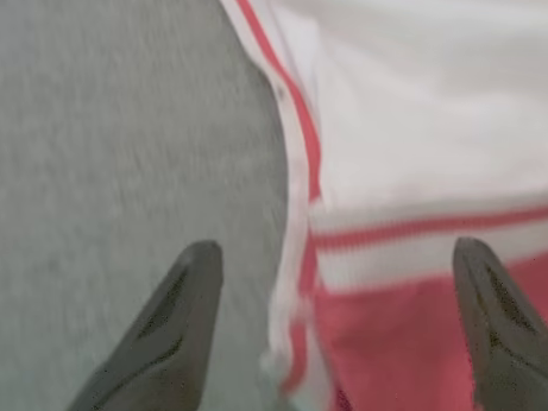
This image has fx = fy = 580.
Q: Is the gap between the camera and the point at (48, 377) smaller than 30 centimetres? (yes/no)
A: Yes
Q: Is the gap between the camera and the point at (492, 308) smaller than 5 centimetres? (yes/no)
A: No
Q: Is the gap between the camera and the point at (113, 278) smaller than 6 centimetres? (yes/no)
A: No
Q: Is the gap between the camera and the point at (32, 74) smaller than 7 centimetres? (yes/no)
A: No
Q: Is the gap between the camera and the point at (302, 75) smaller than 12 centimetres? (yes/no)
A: No
